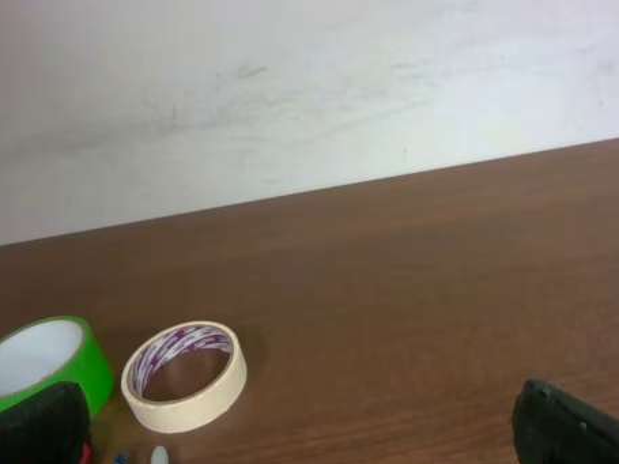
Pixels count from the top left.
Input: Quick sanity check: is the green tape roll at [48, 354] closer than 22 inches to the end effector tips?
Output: yes
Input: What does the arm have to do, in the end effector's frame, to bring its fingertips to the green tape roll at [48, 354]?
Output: left by 8.3 inches, down by 6.5 inches, forward by 8.4 inches
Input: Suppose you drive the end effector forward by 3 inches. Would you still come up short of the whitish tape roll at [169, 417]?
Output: yes
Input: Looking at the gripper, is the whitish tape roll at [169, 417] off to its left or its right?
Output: left
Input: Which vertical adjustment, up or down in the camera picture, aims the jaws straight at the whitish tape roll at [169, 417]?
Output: down
